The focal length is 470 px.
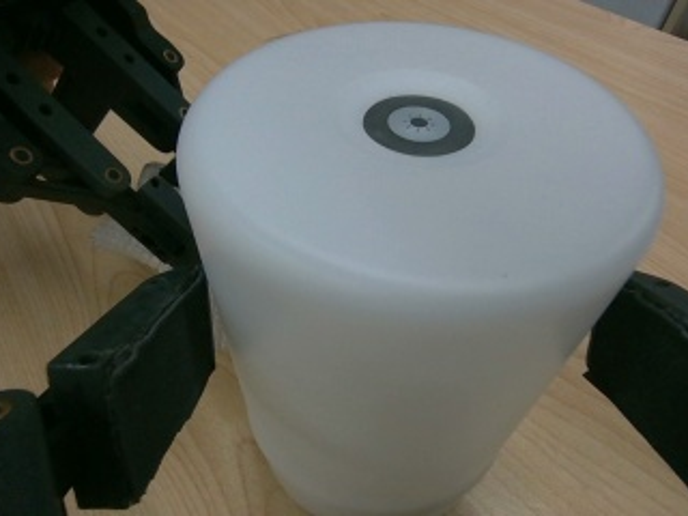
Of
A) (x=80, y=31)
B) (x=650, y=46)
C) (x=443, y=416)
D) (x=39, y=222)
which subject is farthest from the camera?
(x=650, y=46)

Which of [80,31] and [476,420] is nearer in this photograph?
[476,420]

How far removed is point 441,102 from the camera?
0.071 m

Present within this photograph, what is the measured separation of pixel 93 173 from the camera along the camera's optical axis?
0.428 ft

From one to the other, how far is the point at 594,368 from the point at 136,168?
0.245 m

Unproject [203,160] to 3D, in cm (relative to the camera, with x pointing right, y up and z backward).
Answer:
(-1.8, 1.3, -6.2)

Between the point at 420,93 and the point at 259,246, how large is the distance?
0.122 feet

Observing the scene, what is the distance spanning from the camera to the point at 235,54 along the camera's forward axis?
0.348 meters

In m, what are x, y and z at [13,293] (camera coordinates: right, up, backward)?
(-0.141, -0.015, -0.202)

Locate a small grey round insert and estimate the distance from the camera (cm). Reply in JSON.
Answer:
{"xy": [418, 127], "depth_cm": 6.7}

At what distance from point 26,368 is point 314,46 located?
17.1cm

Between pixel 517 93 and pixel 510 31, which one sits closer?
pixel 517 93

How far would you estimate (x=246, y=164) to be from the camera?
0.061 m

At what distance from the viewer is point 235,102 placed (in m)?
0.069

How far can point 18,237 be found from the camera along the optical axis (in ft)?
0.735

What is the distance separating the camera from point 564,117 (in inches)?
2.71

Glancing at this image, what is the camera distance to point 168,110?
0.155 meters

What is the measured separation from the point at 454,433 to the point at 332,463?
0.082ft
